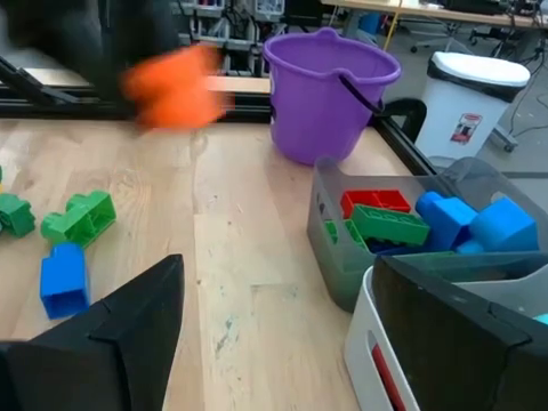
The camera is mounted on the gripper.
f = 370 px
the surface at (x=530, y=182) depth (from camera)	2.34 m.
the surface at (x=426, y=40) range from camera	4.25 m.
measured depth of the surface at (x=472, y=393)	0.07 m.
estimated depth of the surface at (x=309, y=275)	0.35 m.
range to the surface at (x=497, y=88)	1.81 m.
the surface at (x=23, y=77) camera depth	0.46 m.
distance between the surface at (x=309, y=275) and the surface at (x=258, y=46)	2.03 m.
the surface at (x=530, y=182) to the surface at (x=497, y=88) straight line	0.84 m.
